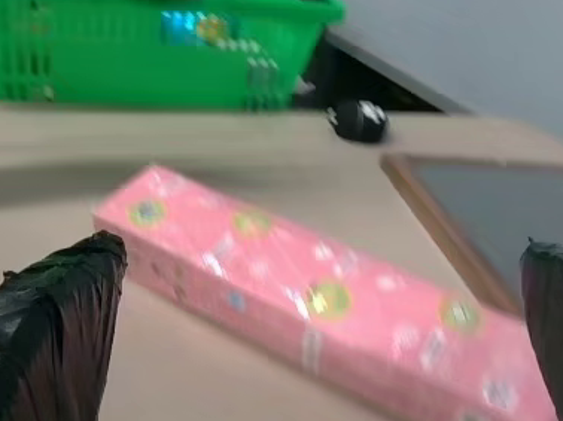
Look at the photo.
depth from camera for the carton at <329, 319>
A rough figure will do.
291 mm.
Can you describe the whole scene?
A long pink box with a printed pattern lies at an angle on a light-coloured table, with black-wrapped gripper fingers at the left and right edges. Behind it are a green plastic basket with things in it and a small black object. On the right is a flat grey panel with a brown frame.
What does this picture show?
A long pink patterned box lies on a pale tabletop between two black-covered gripper fingers, with other items behind it.
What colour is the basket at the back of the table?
The basket is green.
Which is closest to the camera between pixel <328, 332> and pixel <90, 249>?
Pixel <90, 249>.
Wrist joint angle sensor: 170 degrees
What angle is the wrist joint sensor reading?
The wrist joint sensor reads 170 degrees.
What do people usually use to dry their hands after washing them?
A towel
